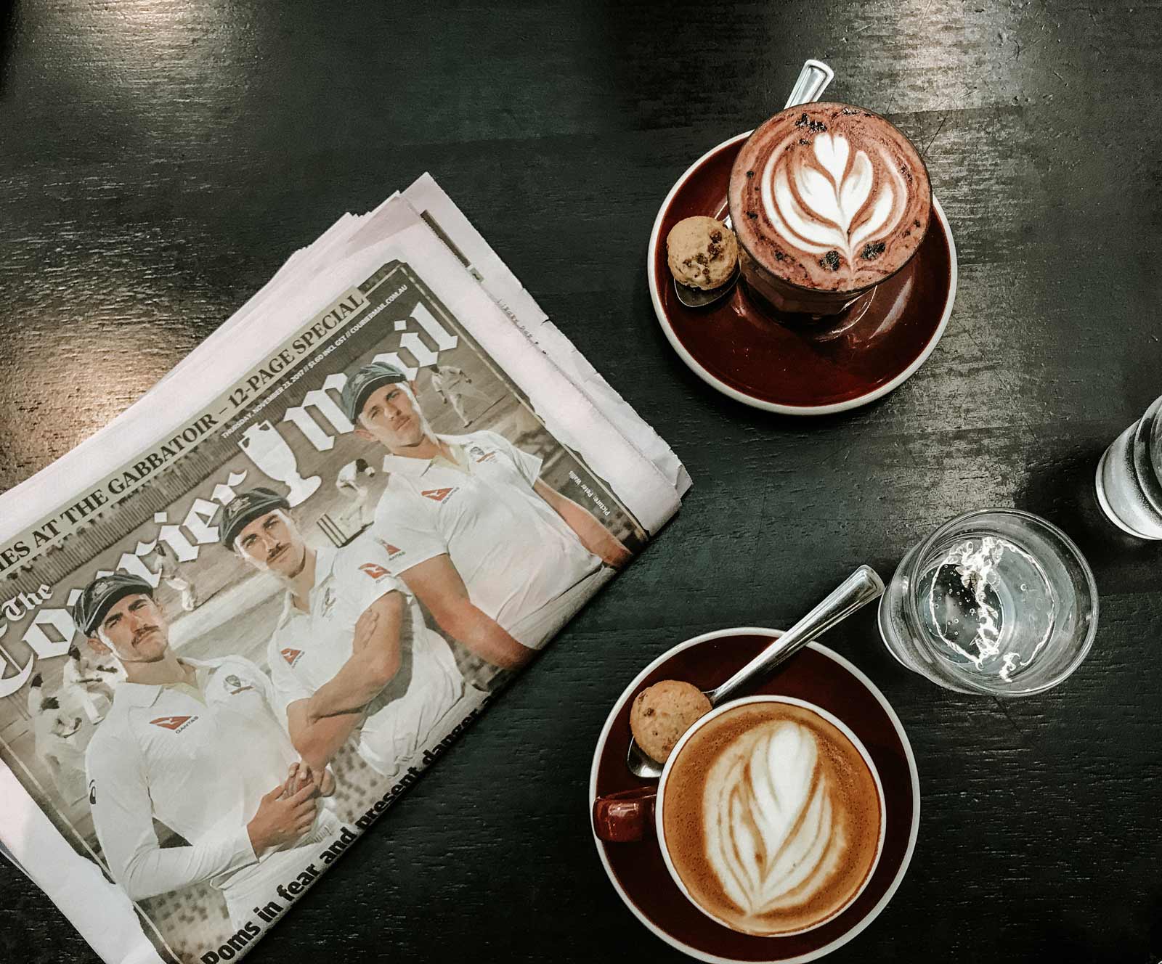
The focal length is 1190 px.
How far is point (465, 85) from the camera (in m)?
0.54
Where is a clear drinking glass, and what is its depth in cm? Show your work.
Location: (991, 604)
Edge pixels: (880, 615), (1096, 597)
Apparent span = sqrt((1096 - 880)**2 + (615 - 597)**2) = 217 px
Actual span ~ 9.6 cm
Depth = focal length * actual span / apparent span = 1190 * 9.6 / 217 = 52.6 cm
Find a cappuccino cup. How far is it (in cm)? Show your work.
Location: (770, 817)
Edge pixels: (749, 698), (789, 933)
Apparent span = sqrt((789 - 749)**2 + (933 - 698)**2) = 238 px
Actual span ~ 9.5 cm
Depth = focal length * actual span / apparent span = 1190 * 9.5 / 238 = 47.5 cm
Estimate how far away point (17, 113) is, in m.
0.54
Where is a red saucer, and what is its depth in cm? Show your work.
Location: (797, 346)
Edge pixels: (651, 279), (929, 351)
Apparent span = sqrt((929 - 651)**2 + (351 - 279)**2) = 287 px
Actual span ~ 12.4 cm
Depth = focal length * actual span / apparent span = 1190 * 12.4 / 287 = 51.4 cm
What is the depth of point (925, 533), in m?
0.52
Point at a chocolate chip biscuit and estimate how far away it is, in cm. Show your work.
Location: (666, 716)
Edge pixels: (639, 746), (691, 685)
Apparent span = sqrt((691 - 639)**2 + (746 - 685)**2) = 80 px
Actual span ~ 3.3 cm
Depth = focal length * actual span / apparent span = 1190 * 3.3 / 80 = 49.1 cm
